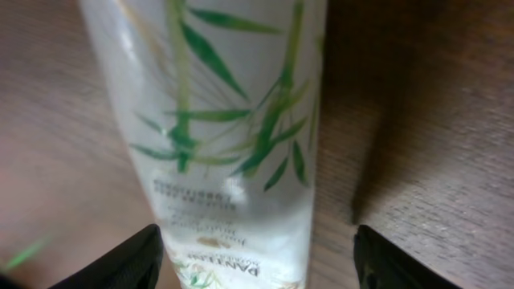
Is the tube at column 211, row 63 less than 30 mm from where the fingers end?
No.

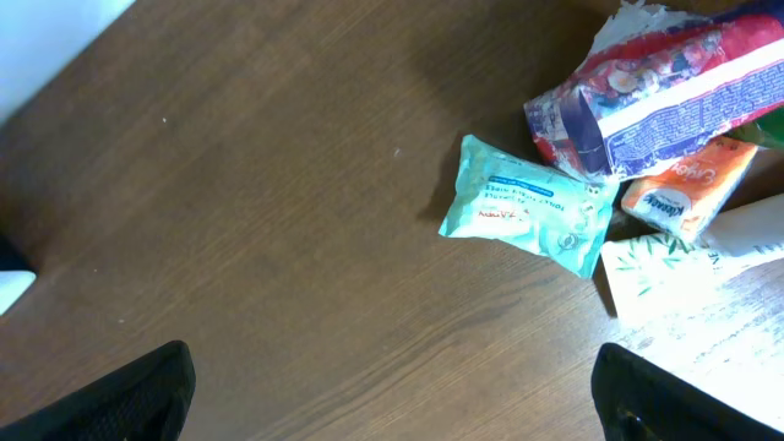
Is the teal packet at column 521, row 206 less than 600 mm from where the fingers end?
Yes.

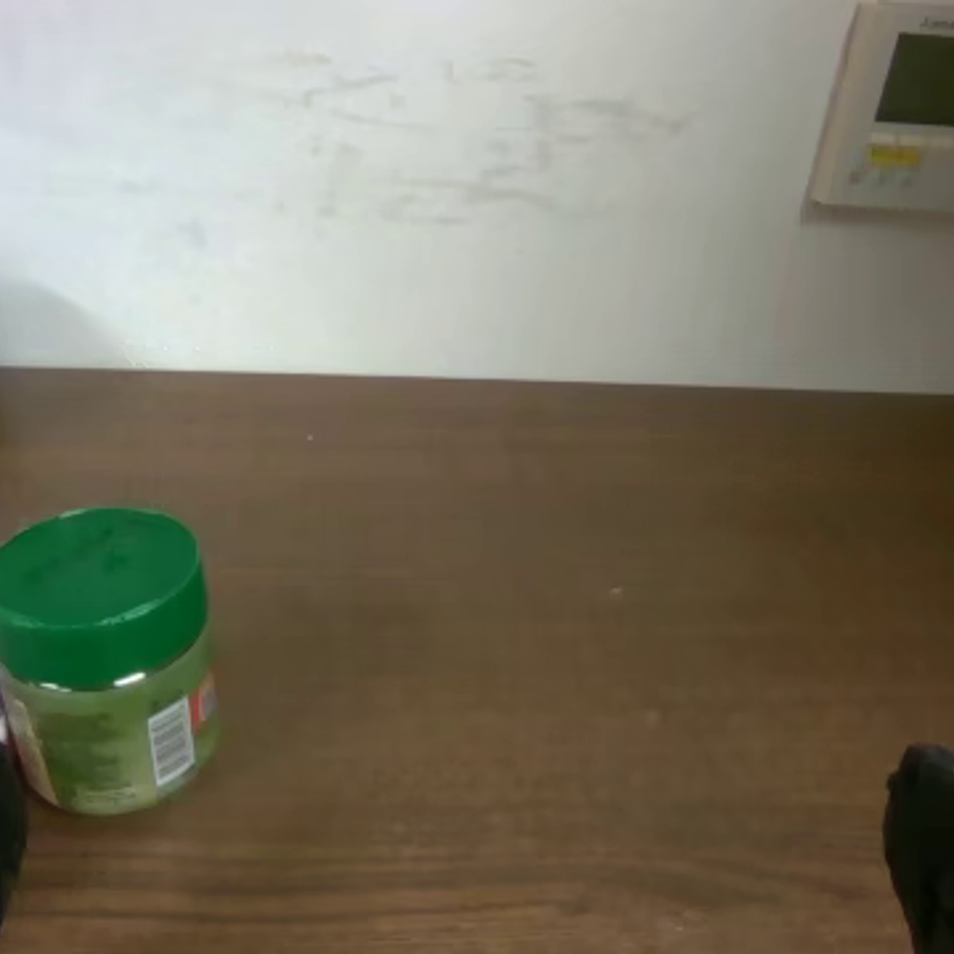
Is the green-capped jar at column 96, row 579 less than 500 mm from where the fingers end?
Yes.

